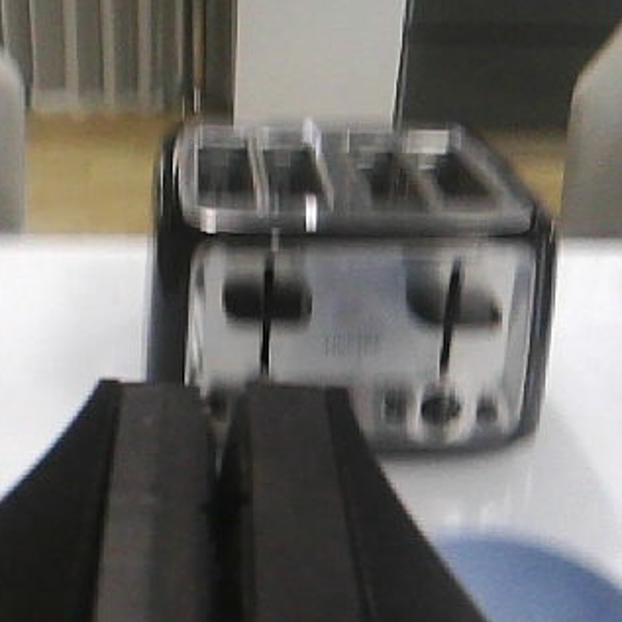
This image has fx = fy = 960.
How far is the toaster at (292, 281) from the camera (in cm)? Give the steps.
True span ~ 24.8 cm
Opposite edges: (151, 275), (551, 294)
Apparent span = sqrt((551 - 151)**2 + (294 - 275)**2) = 400 px
Distance from the camera = focal length * true span / apparent span = 960 * 24.8 / 400 = 59.5 cm
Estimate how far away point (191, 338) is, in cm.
59.5
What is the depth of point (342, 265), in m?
0.581
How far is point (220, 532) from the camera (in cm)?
9.3
